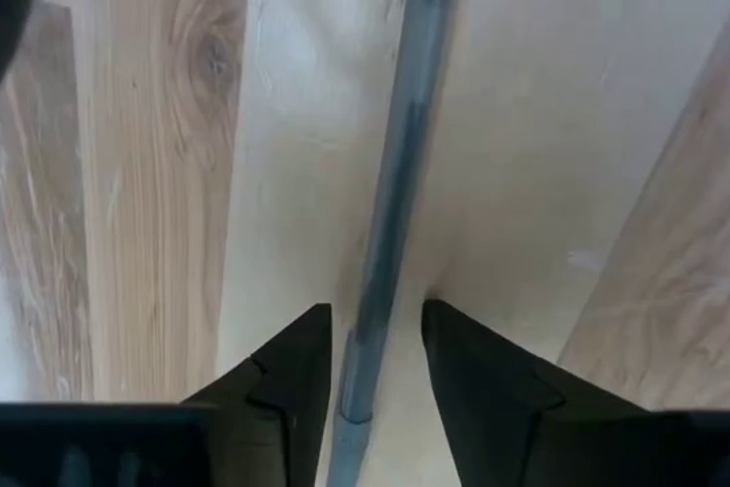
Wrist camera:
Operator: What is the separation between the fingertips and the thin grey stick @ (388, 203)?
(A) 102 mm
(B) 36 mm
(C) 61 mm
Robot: (B)
